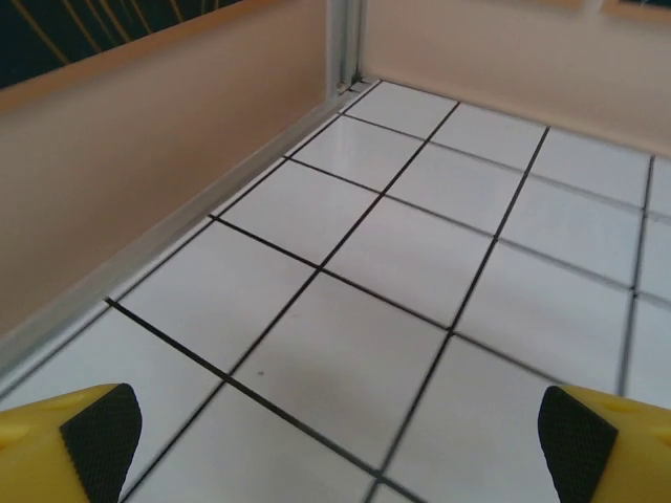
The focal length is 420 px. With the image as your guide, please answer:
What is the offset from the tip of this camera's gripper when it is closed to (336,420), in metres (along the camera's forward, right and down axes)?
(0.131, 0.000, 0.056)

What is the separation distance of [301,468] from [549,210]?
28.5 centimetres

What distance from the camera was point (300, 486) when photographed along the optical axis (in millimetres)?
202

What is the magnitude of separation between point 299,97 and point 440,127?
179 mm

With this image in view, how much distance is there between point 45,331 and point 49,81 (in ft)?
0.53

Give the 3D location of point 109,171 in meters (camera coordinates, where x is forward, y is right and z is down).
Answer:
(0.319, -0.173, -0.064)

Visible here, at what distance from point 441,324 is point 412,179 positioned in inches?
6.12

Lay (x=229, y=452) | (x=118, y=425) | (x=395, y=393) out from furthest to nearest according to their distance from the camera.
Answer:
1. (x=395, y=393)
2. (x=229, y=452)
3. (x=118, y=425)

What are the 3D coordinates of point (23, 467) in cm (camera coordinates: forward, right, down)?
(6.2, -4.7, 3.2)

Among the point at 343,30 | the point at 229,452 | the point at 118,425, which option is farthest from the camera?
the point at 343,30

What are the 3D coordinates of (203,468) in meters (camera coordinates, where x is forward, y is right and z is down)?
(0.206, -0.065, 0.108)

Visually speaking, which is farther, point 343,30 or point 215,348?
point 343,30

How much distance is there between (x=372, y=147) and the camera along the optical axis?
0.41 meters

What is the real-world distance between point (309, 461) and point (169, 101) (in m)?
0.30

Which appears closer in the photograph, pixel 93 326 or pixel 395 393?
pixel 395 393

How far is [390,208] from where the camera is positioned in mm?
347

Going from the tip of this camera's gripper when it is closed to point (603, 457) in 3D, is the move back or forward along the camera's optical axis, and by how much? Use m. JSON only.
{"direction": "back", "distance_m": 0.021}

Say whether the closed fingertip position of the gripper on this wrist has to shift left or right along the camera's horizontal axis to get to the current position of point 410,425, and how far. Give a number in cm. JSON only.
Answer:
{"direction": "right", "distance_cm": 4.0}

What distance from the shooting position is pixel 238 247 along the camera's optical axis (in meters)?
0.31

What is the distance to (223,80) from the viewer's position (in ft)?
1.28

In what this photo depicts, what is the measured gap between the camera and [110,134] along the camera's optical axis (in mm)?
310

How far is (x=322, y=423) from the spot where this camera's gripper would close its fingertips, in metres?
0.14

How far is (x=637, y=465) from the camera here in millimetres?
65

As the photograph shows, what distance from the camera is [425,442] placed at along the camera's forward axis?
21.7 cm

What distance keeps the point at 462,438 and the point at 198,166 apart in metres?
0.32

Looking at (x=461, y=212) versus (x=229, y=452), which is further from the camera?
(x=461, y=212)

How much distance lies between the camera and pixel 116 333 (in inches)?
10.20
